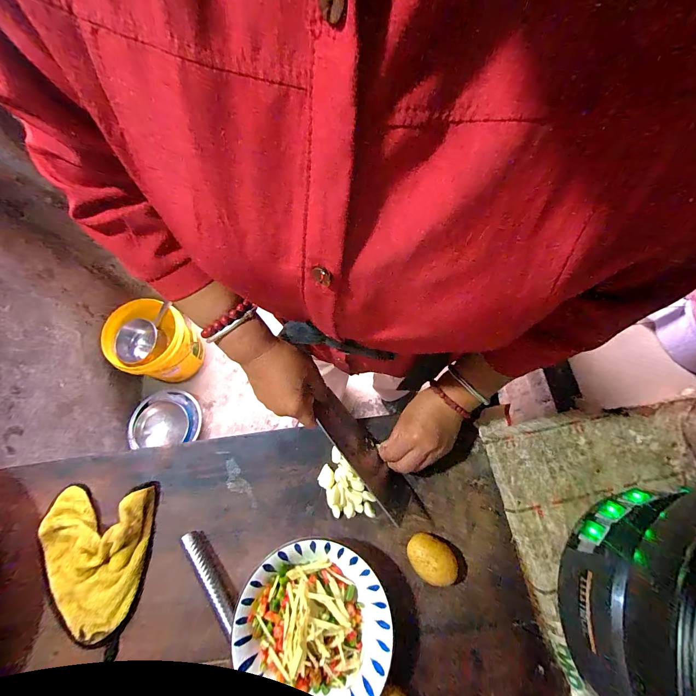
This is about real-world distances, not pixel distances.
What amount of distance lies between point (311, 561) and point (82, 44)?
0.493 m

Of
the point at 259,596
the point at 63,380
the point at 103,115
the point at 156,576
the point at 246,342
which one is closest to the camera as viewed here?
the point at 103,115

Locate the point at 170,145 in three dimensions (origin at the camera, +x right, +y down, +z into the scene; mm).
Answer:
(-86, -98, 155)

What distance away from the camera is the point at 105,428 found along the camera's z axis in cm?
105.9

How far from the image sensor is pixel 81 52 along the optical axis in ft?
0.467

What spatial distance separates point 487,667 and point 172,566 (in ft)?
1.365

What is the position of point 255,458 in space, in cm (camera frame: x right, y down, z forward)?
(-13.7, 16.4, 47.4)

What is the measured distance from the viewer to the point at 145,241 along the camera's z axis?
11.33 inches

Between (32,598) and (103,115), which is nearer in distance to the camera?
(103,115)

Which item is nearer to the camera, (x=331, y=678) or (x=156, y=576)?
(x=331, y=678)

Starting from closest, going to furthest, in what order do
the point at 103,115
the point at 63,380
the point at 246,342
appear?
the point at 103,115 → the point at 246,342 → the point at 63,380

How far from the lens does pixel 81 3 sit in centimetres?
12.8

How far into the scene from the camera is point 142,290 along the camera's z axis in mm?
1232

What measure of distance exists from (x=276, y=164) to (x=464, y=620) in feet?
1.738

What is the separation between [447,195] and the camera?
139 millimetres

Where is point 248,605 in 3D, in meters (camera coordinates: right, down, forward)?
(-0.116, 0.300, 0.372)

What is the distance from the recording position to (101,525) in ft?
1.441

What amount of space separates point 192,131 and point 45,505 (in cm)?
56.9

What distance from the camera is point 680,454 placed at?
418 millimetres

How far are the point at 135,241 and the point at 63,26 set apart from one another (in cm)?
17.2

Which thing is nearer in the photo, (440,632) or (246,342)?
(246,342)

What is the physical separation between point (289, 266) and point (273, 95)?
0.079 metres

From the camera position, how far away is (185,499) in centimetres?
45.2
